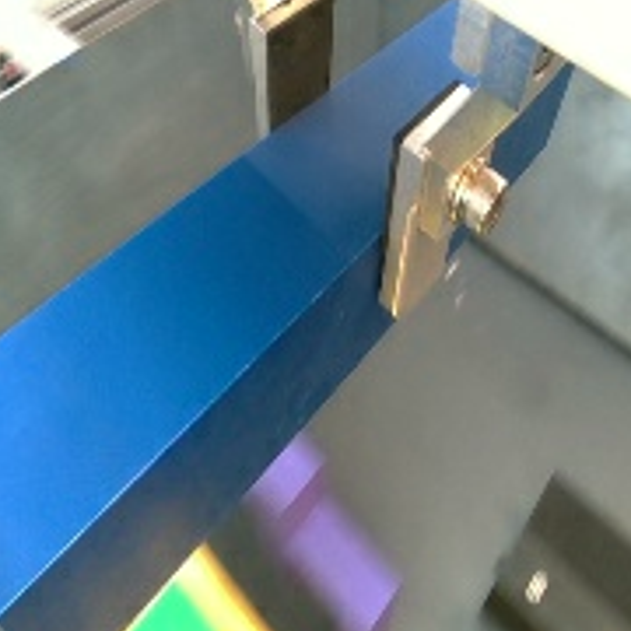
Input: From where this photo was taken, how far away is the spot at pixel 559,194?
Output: The depth is 514 millimetres.
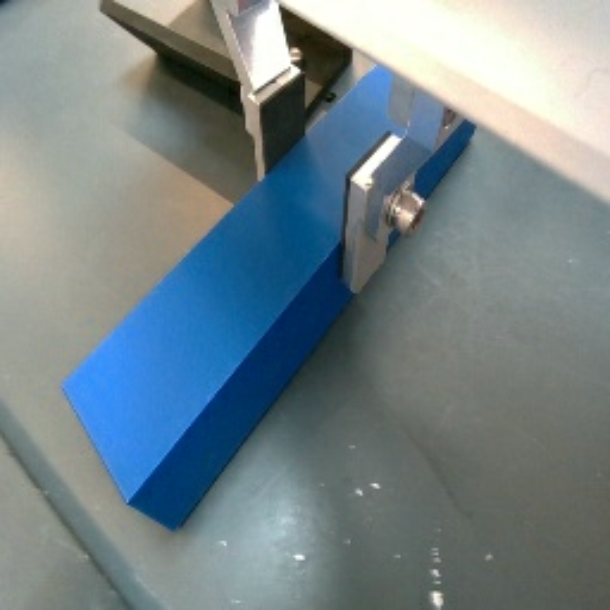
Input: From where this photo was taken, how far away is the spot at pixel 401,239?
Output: The depth is 173 millimetres.
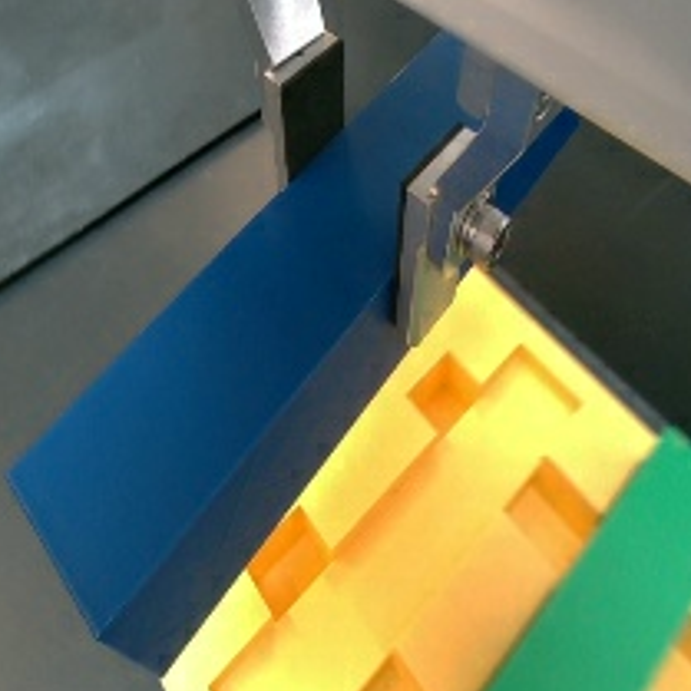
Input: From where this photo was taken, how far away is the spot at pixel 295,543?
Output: The depth is 251 millimetres.
